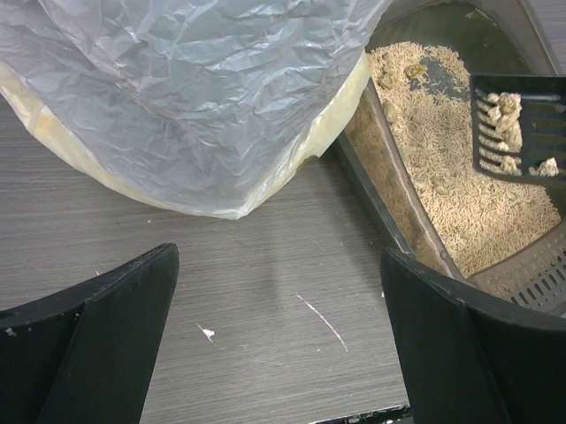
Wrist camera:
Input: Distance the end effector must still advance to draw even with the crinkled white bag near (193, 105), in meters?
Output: 0.039 meters
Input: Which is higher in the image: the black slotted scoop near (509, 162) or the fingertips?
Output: the black slotted scoop near (509, 162)
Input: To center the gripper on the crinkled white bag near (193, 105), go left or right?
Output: left
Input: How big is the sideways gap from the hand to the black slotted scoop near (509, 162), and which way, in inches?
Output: 7.8 inches right
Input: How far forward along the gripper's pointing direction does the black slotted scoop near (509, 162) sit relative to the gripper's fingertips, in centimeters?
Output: 14.0 centimeters
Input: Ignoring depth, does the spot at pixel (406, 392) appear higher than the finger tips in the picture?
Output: no
